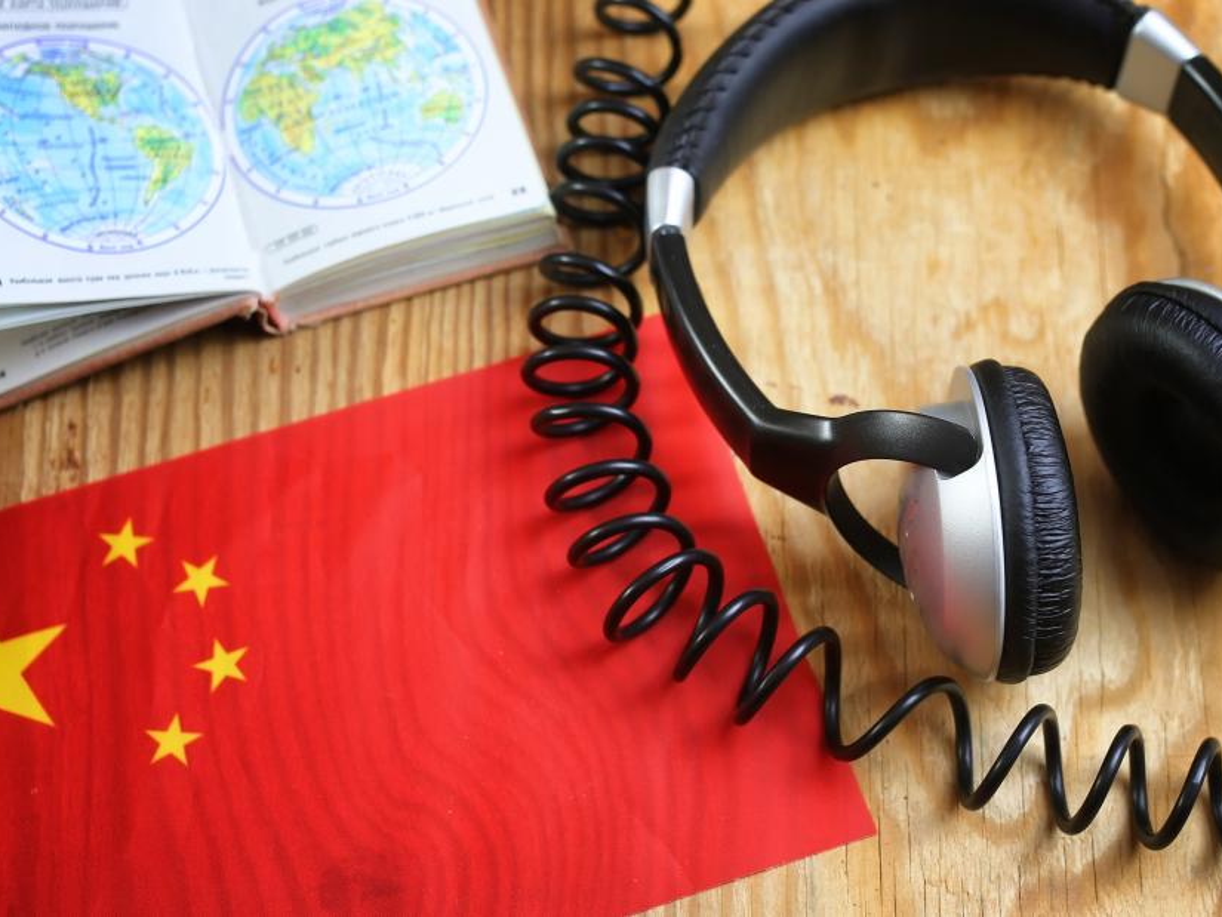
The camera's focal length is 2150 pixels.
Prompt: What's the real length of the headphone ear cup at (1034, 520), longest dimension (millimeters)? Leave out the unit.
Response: 79

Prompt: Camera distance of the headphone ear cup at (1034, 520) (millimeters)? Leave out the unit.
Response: 553

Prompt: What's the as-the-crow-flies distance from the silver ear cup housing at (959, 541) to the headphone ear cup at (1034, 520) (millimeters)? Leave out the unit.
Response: 20

